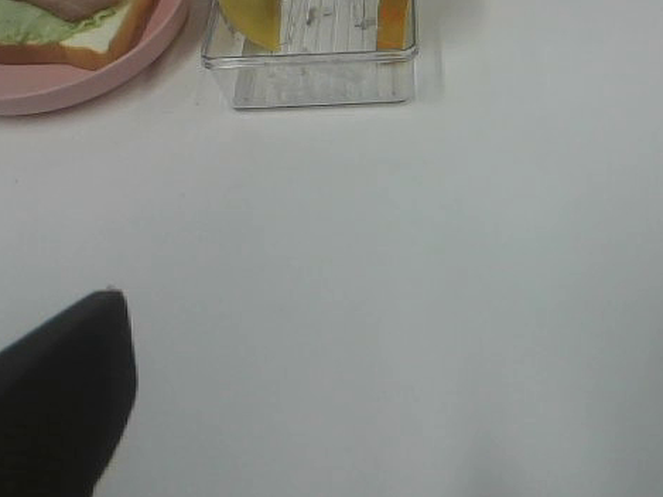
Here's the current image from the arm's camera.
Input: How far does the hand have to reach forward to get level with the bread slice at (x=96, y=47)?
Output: 14.7 in
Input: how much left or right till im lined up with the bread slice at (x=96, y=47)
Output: left by 7.7 in
